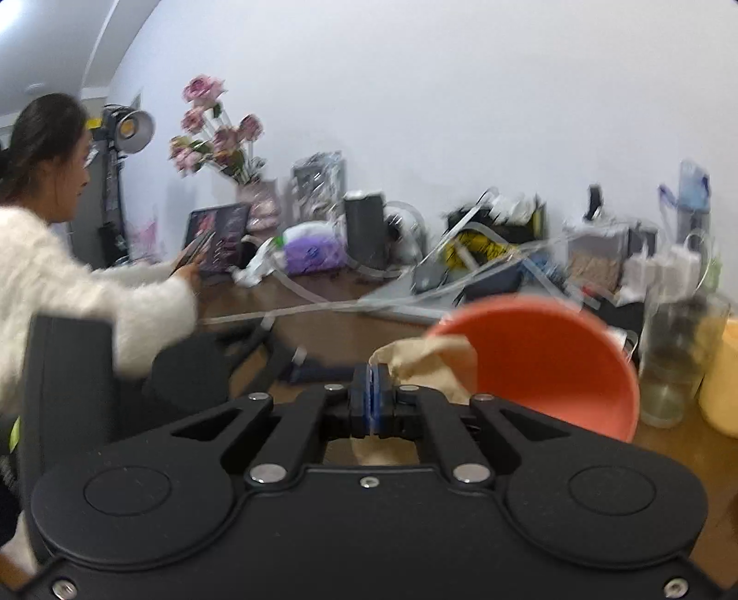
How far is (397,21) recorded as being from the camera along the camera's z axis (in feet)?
2.089

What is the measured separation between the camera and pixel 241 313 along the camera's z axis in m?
0.586

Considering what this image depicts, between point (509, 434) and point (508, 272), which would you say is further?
point (508, 272)

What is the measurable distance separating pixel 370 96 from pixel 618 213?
0.636 m

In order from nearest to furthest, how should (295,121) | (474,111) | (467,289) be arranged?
(467,289) < (474,111) < (295,121)

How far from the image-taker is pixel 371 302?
1.723ft

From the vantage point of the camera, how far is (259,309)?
23.24 inches

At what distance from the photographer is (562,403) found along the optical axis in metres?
0.171

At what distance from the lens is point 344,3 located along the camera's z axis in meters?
0.689

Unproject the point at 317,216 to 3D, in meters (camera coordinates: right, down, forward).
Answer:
(-0.161, -0.234, 0.953)

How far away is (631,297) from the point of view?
0.409 m

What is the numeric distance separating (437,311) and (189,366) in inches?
13.89

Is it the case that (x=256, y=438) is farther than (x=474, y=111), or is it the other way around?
(x=474, y=111)

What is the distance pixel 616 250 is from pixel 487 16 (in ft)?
1.779

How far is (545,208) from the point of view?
0.606m

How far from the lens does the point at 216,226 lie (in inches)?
35.35

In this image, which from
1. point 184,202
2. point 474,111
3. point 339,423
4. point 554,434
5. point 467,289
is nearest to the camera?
point 554,434

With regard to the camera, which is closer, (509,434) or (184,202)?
(509,434)

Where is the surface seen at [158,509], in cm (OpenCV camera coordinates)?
(-3.4, 3.3, 3.9)

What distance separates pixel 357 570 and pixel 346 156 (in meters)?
0.943

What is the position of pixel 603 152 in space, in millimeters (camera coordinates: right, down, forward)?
(428, -275, 496)

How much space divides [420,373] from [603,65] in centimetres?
67.8

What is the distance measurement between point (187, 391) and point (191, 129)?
42.40 inches
